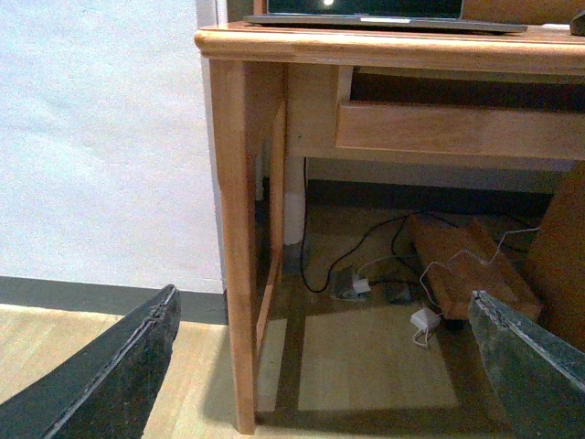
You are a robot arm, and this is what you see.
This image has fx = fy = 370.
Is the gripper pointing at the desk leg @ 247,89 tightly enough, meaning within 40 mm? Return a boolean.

false

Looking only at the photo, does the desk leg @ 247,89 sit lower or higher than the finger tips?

higher

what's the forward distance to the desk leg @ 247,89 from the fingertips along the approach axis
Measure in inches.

13.5 in

